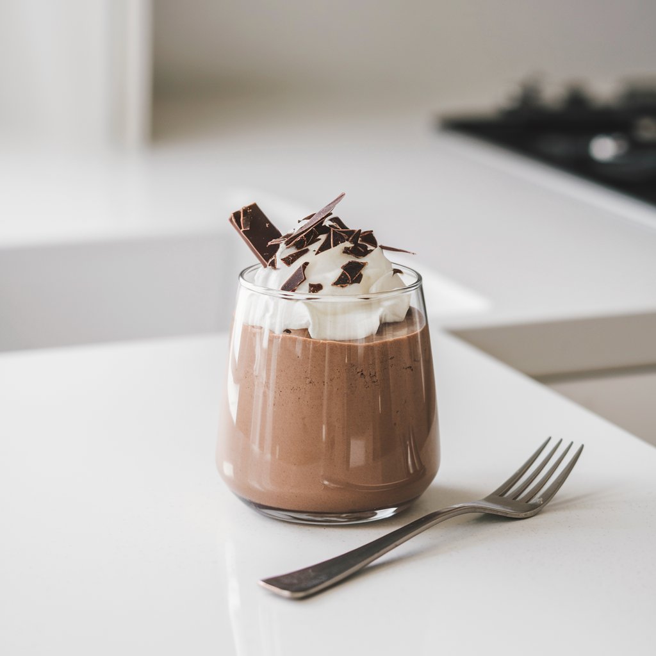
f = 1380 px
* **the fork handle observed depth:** 510mm
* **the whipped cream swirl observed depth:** 517mm
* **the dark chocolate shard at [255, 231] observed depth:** 553mm
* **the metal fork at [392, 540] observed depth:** 516mm
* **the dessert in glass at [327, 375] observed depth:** 520mm
